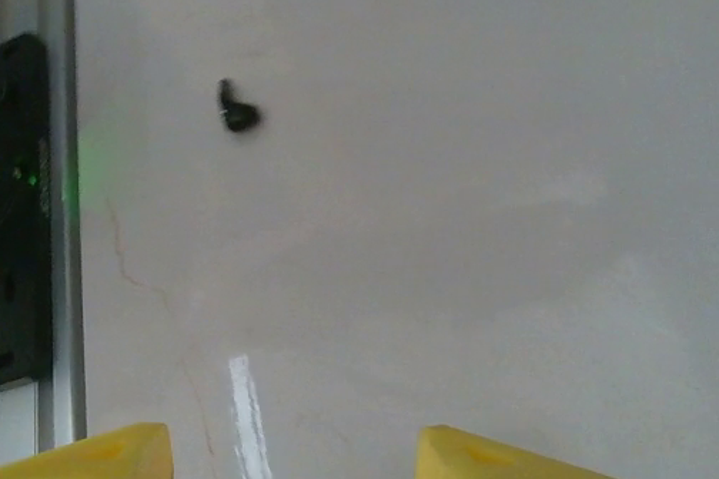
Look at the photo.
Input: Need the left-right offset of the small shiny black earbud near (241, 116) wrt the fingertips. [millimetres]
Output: Left: 22 mm
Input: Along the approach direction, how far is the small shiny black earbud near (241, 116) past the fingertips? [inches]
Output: 7.0 in
